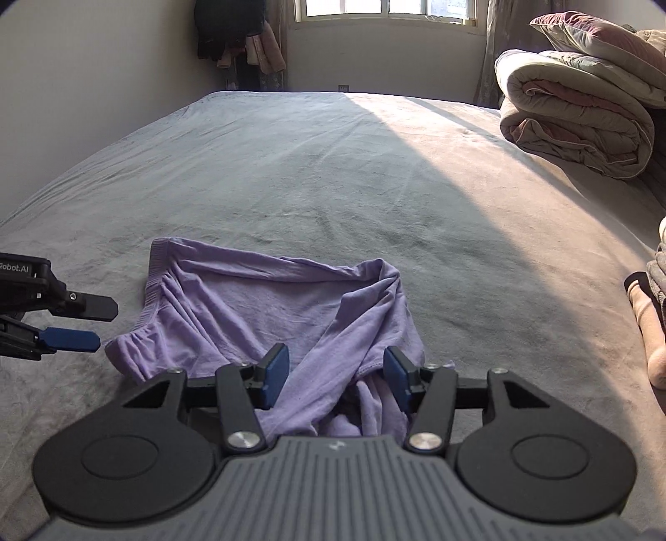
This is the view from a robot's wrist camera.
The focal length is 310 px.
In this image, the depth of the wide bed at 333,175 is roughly 20.2 inches.
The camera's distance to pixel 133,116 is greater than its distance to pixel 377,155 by 35.1 inches.
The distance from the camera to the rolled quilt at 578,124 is 22.2 inches.
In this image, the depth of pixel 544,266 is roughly 12.6 inches.
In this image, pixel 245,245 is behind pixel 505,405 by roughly 12.2 inches.
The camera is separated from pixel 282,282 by 12.5 inches.
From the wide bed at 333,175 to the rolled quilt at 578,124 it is 27.8 inches.
